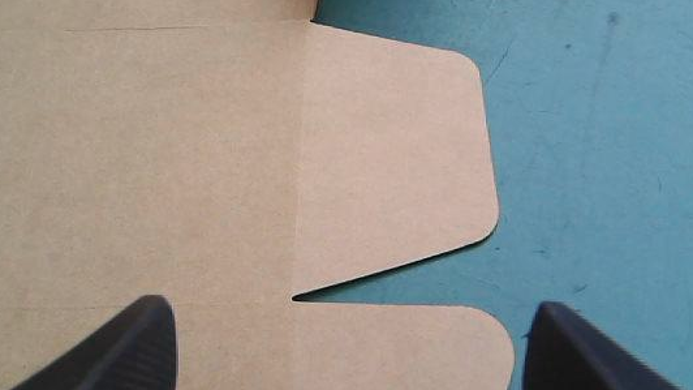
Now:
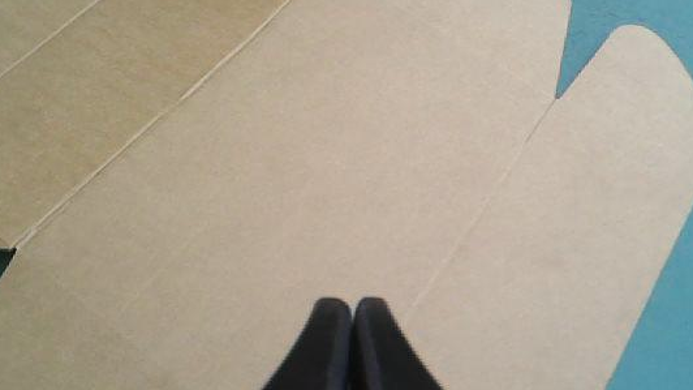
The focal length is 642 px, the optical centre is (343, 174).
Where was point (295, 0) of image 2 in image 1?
[216, 21]
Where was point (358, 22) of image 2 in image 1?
[287, 23]
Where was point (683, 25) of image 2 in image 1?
out of view
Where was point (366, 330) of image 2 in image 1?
on the gripper
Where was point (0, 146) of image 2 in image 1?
out of view
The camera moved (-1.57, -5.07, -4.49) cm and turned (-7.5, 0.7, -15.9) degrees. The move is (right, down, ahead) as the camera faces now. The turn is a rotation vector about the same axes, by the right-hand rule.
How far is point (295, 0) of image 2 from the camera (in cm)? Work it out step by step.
In image 1: (216, 21)
Lens distortion: small
With the camera's turn undone = (216, 21) rotated by (7.5, -0.7, 15.9) degrees = (263, -103)
Shift in y = -103 - 0 = -103 px
Pixels from centre = -103 - 174 = -277 px
Depth = (focal length × move down - pixels from centre × move ahead) / shift = (642 × (-5.07) - (-277) × (-4.49)) / (-103) = (-3254.94 - 1243.73) / (-103) = -4498.67 / (-103) = 43.7 cm
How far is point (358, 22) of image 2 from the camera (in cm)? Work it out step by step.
In image 1: (287, 23)
Lens distortion: small
With the camera's turn undone = (287, 23) rotated by (7.5, -0.7, 15.9) degrees = (334, -79)
Shift in y = -79 - 22 = -101 px
Pixels from centre = -79 - 174 = -253 px
Depth = (focal length × move down - pixels from centre × move ahead) / shift = (642 × (-5.07) - (-253) × (-4.49)) / (-101) = (-3254.94 - 1135.97) / (-101) = -4390.91 / (-101) = 43.5 cm
